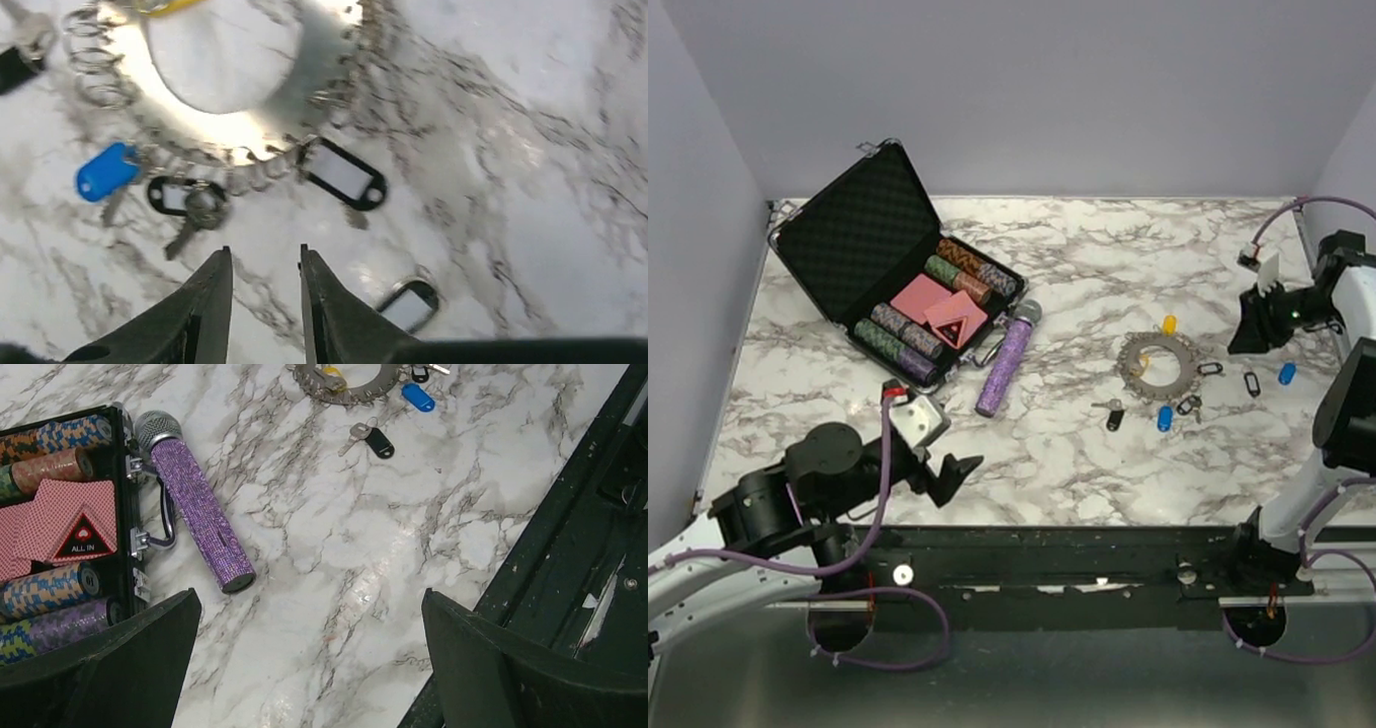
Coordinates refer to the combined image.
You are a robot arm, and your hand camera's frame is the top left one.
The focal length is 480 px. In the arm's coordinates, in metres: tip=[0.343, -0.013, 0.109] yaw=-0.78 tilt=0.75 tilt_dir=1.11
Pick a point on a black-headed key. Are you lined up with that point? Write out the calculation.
Black-headed key: pixel (8, 69)
Going straight down, the gripper lands at: (326, 205)
Offset right in the picture: about -0.191 m
Offset up in the picture: about 0.073 m
Picture right, in the arm's axes = (cos(yaw), sin(yaw)) = (cos(-0.78), sin(-0.78)) = (0.711, -0.703)
Picture up, in the arm's axes = (-sin(yaw), cos(yaw)) = (0.703, 0.711)
Move = offset right * picture right + offset up * picture up = -0.191 * (0.711, -0.703) + 0.073 * (0.703, 0.711) = (-0.084, 0.186) m
Target = tip + move = (0.343, -0.013) + (-0.084, 0.186) = (0.259, 0.173) m
Distance to move = sqrt((-0.084)^2 + 0.186^2) = 0.204 m
Lined up (within 0.02 m)? 0.204 >= 0.02, so no
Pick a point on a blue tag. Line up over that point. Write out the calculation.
Blue tag: pixel (108, 171)
Going straight down, the gripper lands at: (326, 205)
Offset right in the picture: about -0.125 m
Offset up in the picture: about 0.014 m
Picture right, in the arm's axes = (cos(yaw), sin(yaw)) = (cos(-0.78), sin(-0.78)) = (0.711, -0.703)
Picture up, in the arm's axes = (-sin(yaw), cos(yaw)) = (0.703, 0.711)
Move = offset right * picture right + offset up * picture up = -0.125 * (0.711, -0.703) + 0.014 * (0.703, 0.711) = (-0.079, 0.098) m
Target = tip + move = (0.343, -0.013) + (-0.079, 0.098) = (0.264, 0.085) m
Distance to move = sqrt((-0.079)^2 + 0.098^2) = 0.126 m
Already lined up (within 0.02 m)? 0.126 >= 0.02, so no
